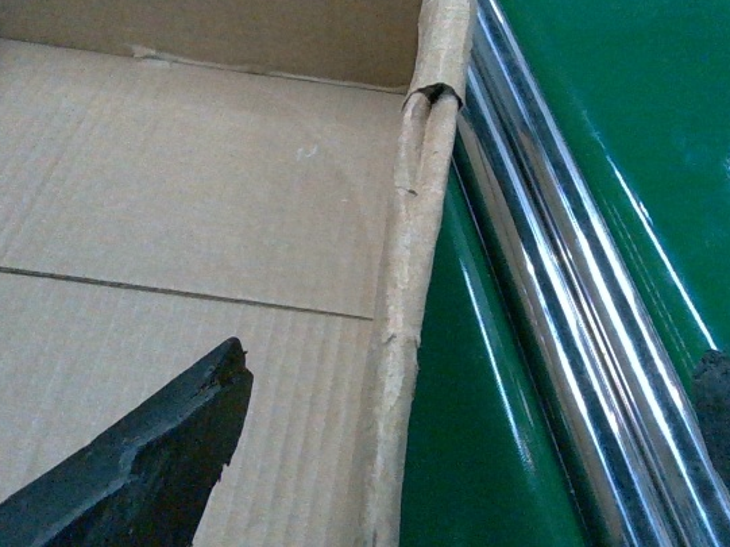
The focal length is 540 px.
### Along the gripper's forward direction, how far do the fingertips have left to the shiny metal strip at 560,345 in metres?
0.138 metres

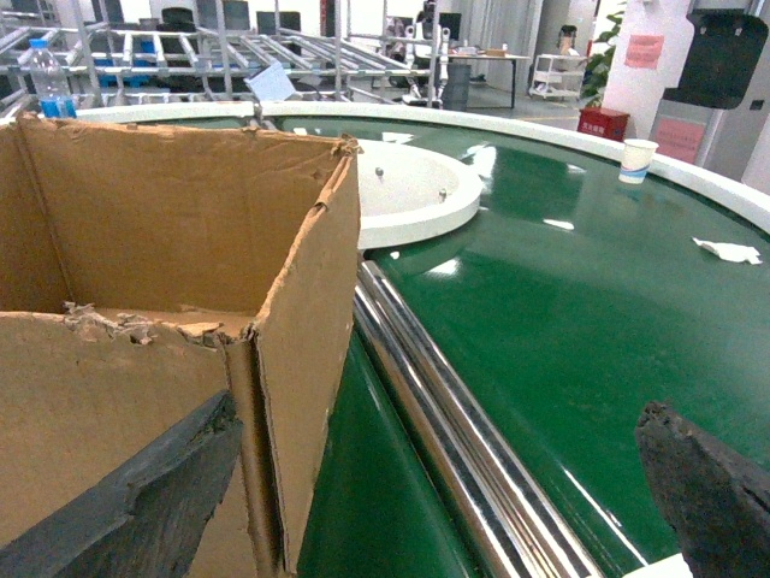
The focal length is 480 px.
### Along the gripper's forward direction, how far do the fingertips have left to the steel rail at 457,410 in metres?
0.246 metres

